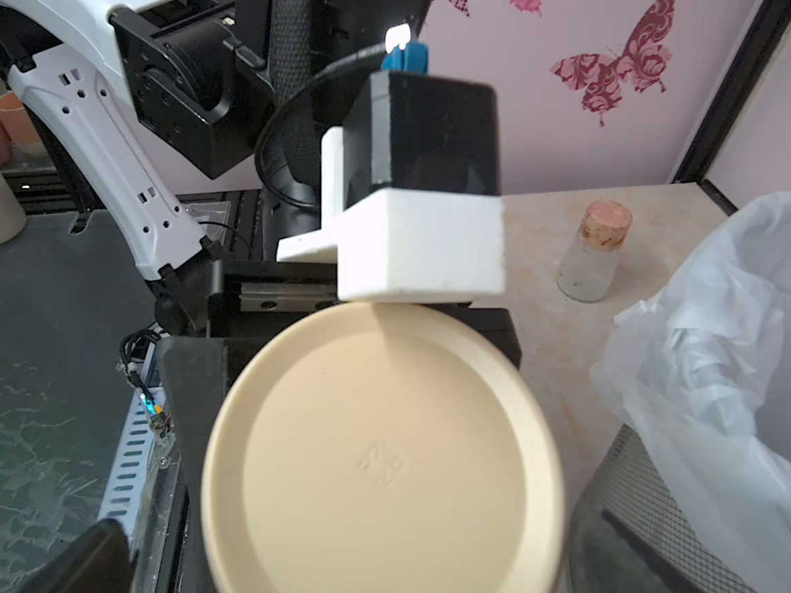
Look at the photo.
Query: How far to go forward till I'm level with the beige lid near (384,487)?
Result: The gripper's remaining advance to be level with the beige lid near (384,487) is 0.8 centimeters.
